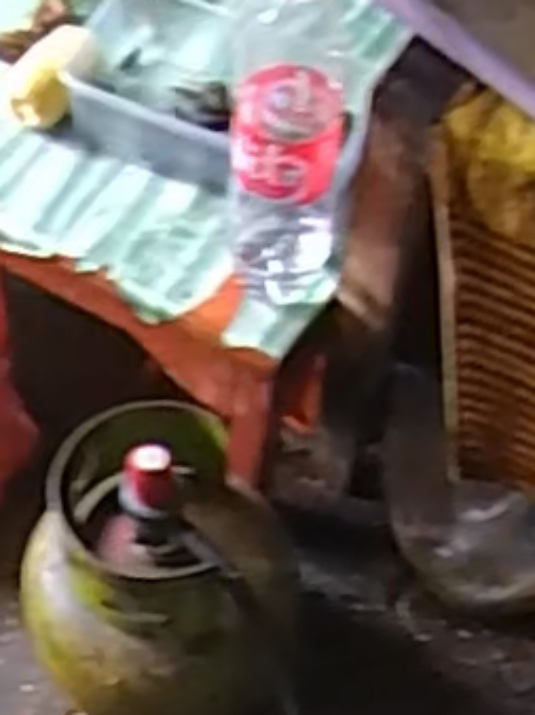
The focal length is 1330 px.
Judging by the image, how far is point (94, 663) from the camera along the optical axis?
3.702 feet

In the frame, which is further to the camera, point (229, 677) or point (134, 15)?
point (134, 15)

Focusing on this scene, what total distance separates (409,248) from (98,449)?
13.24 inches

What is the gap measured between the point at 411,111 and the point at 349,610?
57.3cm

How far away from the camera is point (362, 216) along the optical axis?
1.10 metres

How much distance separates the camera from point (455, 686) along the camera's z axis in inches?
51.76

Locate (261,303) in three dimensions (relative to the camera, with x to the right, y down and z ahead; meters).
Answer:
(-0.006, -0.045, 1.166)

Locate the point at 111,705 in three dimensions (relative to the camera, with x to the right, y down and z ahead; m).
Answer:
(-0.141, 0.311, 1.163)

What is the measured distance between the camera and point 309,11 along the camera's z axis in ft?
4.30

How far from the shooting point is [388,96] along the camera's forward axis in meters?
0.96

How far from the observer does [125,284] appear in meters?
1.18

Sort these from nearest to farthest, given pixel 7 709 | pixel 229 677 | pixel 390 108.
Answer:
pixel 390 108
pixel 229 677
pixel 7 709

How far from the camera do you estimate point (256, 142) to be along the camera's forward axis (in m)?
1.04

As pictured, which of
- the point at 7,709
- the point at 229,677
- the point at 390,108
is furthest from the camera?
the point at 7,709

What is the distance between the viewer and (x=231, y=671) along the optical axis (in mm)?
1138

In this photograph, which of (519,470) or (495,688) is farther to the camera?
(495,688)

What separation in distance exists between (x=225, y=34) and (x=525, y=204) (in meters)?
0.47

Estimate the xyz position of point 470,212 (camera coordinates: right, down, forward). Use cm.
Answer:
(14.7, -10.3, 99.1)

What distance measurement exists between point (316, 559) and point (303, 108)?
49.4 cm

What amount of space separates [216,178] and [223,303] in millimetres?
127

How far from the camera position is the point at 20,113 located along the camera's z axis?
125.4 centimetres

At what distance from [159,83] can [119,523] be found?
0.43 meters
